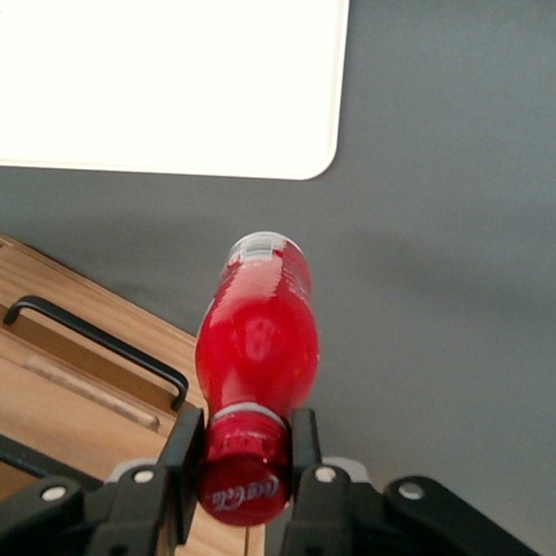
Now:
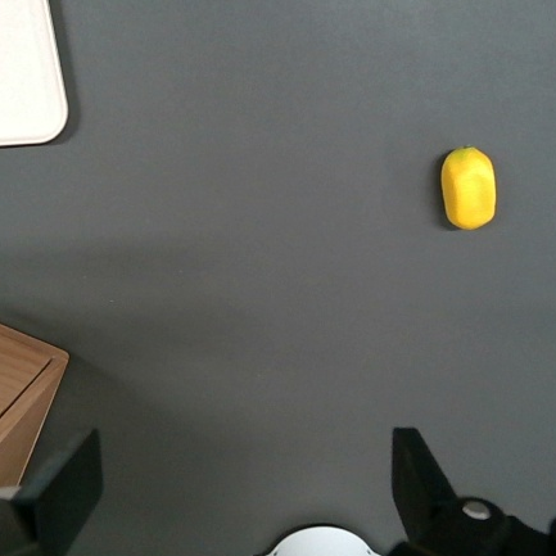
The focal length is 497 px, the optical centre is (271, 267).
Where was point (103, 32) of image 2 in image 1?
[386, 79]
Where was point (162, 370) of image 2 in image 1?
[352, 400]
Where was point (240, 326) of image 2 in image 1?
[439, 368]
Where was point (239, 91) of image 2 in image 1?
[503, 152]
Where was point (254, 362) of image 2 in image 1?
[442, 401]
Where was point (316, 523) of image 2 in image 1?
hidden
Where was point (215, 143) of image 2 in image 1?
[465, 198]
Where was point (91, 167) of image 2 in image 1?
[338, 207]
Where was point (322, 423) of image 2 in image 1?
[488, 459]
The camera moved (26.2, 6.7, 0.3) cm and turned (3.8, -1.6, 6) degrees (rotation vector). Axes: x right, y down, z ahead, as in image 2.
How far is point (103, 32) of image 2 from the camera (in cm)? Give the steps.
Same point in image 1: (386, 79)
Lens distortion: small
With the camera's turn undone = (386, 79) rotated by (-3.8, 1.6, -6) degrees = (380, 103)
Shift in x = 380 - 103 = 277 px
Pixels from centre = 380 - 271 = 109 px
Depth = (focal length * move right - pixels from centre * move ahead) / shift = (497 * 26.2 - 109 * 0.3) / 277 = (13021.4 - 32.7) / 277 = 12988.7 / 277 = 46.9 cm
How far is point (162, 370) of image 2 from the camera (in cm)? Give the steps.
Same point in image 1: (352, 400)
Lens distortion: small
With the camera's turn undone = (352, 400) rotated by (-3.8, 1.6, -6) degrees = (384, 427)
Shift in x = 384 - 162 = 222 px
Pixels from centre = 384 - 271 = 113 px
Depth = (focal length * move right - pixels from centre * move ahead) / shift = (497 * 26.2 - 113 * 0.3) / 222 = (13021.4 - 33.9) / 222 = 12987.5 / 222 = 58.5 cm
